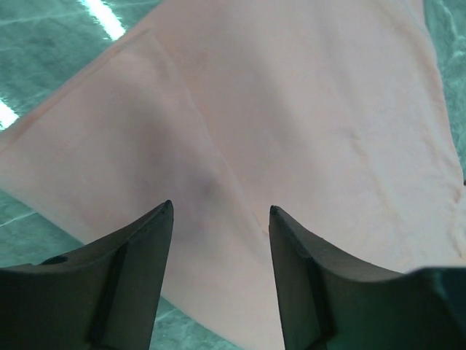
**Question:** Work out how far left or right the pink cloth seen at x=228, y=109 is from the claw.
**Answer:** Right: 0.1 inches.

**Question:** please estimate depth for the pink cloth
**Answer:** Around 8.3 inches.

